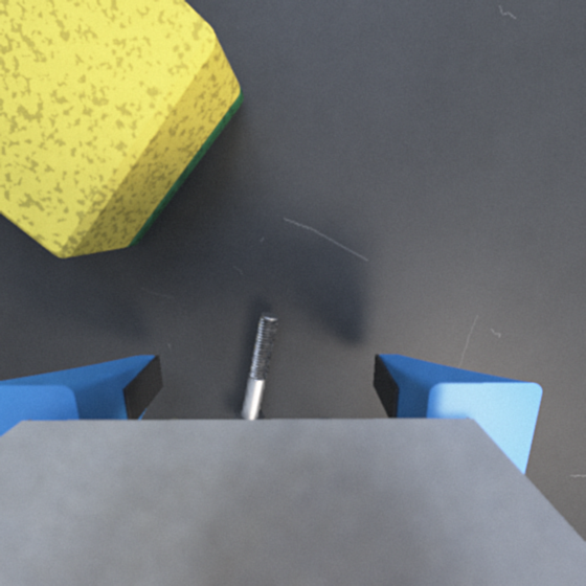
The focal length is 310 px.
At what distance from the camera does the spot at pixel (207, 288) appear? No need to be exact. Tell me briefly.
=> Somewhere near 129 mm.
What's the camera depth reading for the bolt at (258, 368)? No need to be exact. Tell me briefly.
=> Depth: 127 mm.
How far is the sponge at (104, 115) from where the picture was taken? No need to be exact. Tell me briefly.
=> Close to 77 mm.
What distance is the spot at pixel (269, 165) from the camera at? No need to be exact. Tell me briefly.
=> 116 mm from the camera.
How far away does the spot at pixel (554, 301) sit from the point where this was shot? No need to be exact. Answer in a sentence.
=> The spot at pixel (554, 301) sits about 126 mm away.
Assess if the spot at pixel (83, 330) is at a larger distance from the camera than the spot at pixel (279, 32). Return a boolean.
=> True
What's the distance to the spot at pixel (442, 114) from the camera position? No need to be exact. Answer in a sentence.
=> The depth is 110 mm.
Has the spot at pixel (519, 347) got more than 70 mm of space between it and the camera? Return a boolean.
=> True
